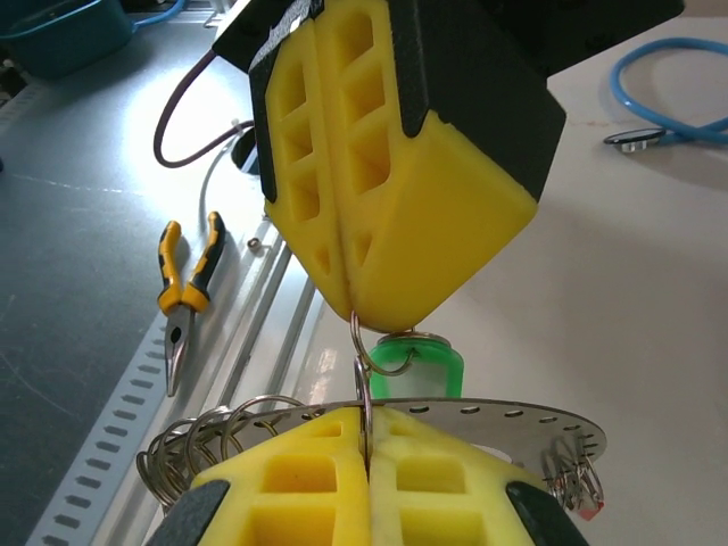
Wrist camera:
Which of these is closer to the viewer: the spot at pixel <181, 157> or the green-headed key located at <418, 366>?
The green-headed key located at <418, 366>.
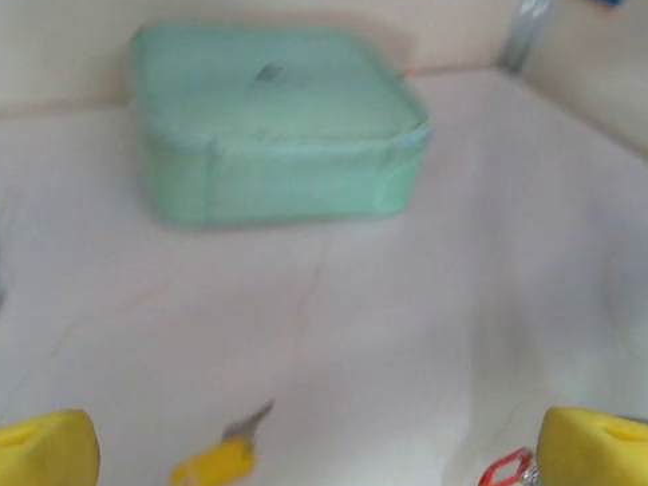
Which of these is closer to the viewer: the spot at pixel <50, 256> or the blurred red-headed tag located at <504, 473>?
The blurred red-headed tag located at <504, 473>.
